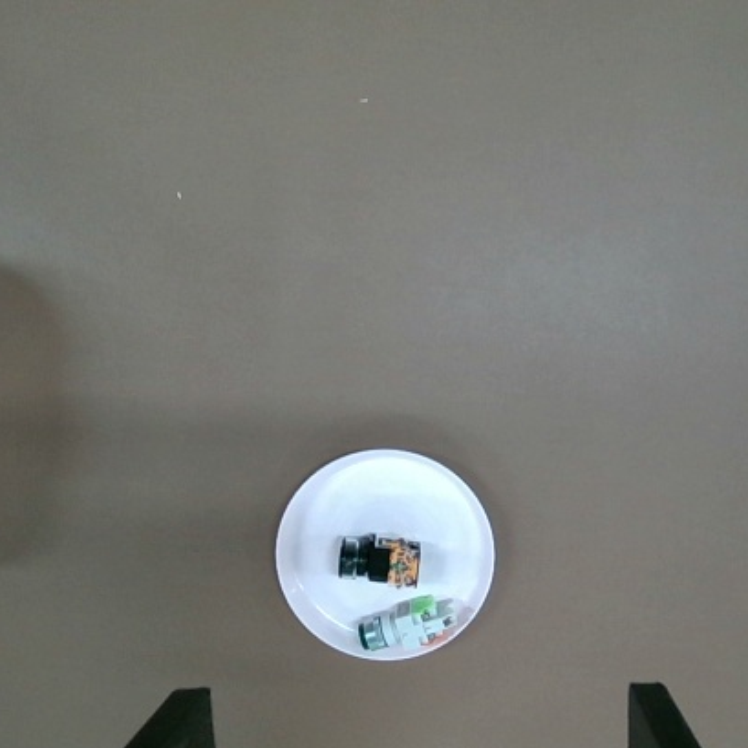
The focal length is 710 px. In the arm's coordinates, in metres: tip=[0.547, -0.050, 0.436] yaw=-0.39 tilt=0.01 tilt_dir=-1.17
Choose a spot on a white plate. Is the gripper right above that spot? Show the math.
White plate: pixel (372, 492)
Spot straight below the gripper: (443, 447)
Error right in the image ≈ -0.061 m
Error up in the image ≈ -0.037 m
Image right, in the arm's axes = (cos(yaw), sin(yaw)) = (cos(-0.39), sin(-0.39)) = (0.925, -0.380)
Image up, in the arm's axes = (-sin(yaw), cos(yaw)) = (0.380, 0.925)
Move = error right × image right + error up × image up = -0.061 × (0.925, -0.380) + (-0.037) × (0.380, 0.925) = (-0.070, -0.011) m
New position = tip + move = (0.547, -0.050) + (-0.070, -0.011) = (0.477, -0.061) m
Distance to move = √((-0.070)² + (-0.011)²) = 0.071 m
Lined up (within 0.02 m)? 0.071 ≥ 0.02, so no
